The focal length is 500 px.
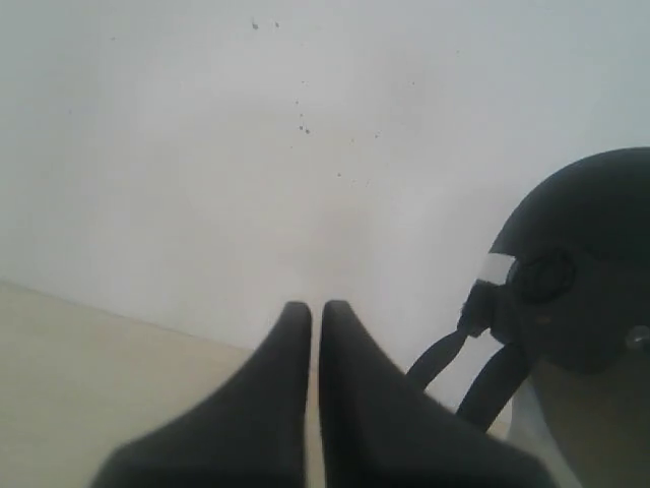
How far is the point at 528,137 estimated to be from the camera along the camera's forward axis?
65.4cm

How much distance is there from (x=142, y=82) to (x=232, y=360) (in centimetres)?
37.8

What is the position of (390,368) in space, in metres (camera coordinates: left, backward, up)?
(-0.011, -0.085, -0.025)

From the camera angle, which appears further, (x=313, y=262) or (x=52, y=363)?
(x=313, y=262)

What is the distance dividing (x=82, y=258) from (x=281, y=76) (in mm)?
347

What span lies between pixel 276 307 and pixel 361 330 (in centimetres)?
62.7

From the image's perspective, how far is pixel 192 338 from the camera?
0.71 meters

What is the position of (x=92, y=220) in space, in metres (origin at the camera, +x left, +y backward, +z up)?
(0.290, -0.635, 0.002)

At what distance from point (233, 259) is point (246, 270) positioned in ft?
0.08

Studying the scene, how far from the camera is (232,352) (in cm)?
71.4

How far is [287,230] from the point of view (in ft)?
2.21

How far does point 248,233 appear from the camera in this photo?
669 millimetres

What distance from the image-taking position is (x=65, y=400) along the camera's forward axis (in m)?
0.50

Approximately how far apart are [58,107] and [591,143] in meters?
0.66

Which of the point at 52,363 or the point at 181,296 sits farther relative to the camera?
the point at 181,296

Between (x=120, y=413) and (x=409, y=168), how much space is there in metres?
0.44

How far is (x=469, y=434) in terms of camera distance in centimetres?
6.3

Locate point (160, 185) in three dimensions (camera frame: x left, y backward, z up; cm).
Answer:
(20.3, -63.0, 4.5)

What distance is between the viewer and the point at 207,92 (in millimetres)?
593

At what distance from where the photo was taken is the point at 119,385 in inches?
21.70
